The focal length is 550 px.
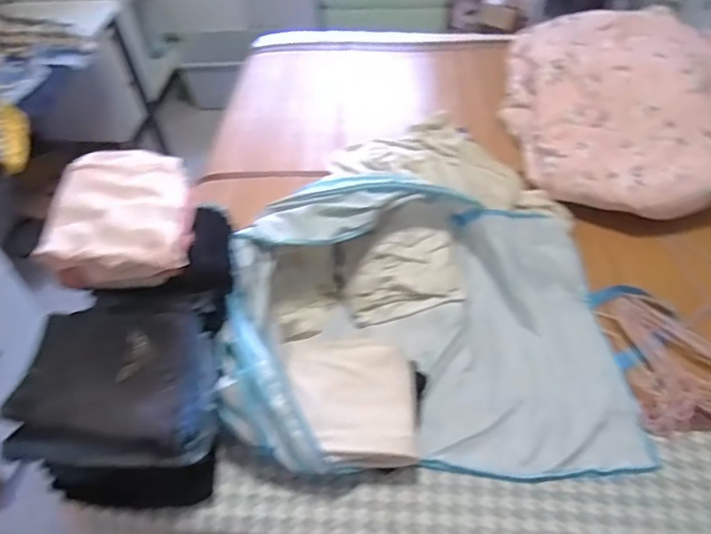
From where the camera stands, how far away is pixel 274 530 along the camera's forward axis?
95.8cm

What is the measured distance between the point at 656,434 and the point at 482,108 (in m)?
1.192

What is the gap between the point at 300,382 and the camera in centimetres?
104.9

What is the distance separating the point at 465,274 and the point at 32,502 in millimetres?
1224

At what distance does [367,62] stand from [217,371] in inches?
55.52

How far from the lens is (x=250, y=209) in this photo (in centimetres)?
143.3

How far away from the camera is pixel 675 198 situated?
1.346 meters

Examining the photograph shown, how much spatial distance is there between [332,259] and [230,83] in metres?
1.851

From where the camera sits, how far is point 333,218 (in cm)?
117.4

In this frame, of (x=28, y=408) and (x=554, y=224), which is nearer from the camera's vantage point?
(x=28, y=408)

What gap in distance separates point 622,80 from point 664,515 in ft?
3.469

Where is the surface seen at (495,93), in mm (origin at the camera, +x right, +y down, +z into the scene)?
(479, -594, 1886)

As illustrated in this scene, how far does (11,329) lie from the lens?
140.6 centimetres

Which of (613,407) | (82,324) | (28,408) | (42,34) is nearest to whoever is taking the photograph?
(28,408)

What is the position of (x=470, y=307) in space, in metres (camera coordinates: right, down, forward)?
(0.255, 0.090, 1.230)

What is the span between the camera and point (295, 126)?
69.22 inches

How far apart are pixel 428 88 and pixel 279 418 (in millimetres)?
1337

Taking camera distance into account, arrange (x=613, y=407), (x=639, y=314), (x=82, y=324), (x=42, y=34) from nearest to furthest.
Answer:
(x=82, y=324)
(x=613, y=407)
(x=639, y=314)
(x=42, y=34)

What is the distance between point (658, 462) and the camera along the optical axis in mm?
1008

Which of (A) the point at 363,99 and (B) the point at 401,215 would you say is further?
(A) the point at 363,99

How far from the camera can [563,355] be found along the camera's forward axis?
45.74 inches

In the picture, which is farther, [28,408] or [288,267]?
[288,267]

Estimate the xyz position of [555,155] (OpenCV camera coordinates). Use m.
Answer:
(0.534, -0.298, 1.471)
